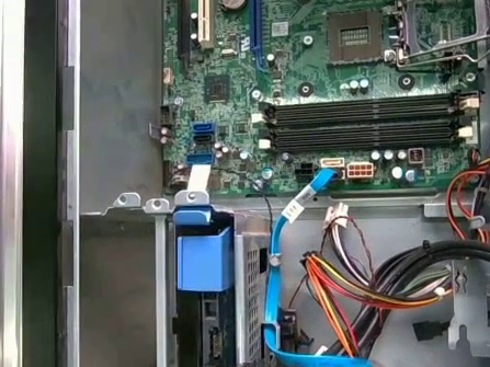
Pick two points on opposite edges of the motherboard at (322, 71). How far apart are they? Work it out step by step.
Physical span: about 24.3 cm
Edges: (163, 71), (478, 71)
Apparent span = 478 - 163 = 315 px
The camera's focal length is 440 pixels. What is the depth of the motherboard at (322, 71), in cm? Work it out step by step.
Distance from the camera = focal length * physical span / apparent span = 440 * 24.3 / 315 = 33.9 cm
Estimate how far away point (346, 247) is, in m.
0.34
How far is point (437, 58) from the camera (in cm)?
31.6
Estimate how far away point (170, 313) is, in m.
0.22
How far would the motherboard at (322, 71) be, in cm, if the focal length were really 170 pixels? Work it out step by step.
Distance from the camera = focal length * physical span / apparent span = 170 * 24.3 / 315 = 13.1 cm
